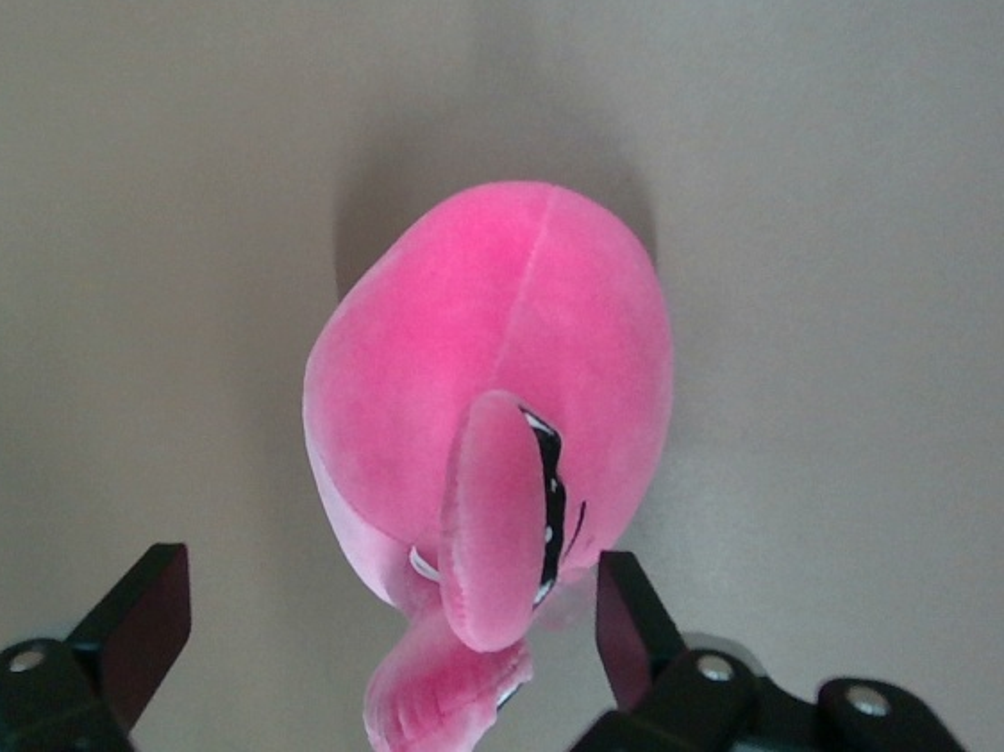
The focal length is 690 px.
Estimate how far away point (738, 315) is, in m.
0.31
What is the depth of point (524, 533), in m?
0.17
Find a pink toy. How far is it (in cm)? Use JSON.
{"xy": [490, 376], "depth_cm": 20.2}
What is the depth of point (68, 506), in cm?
46.3
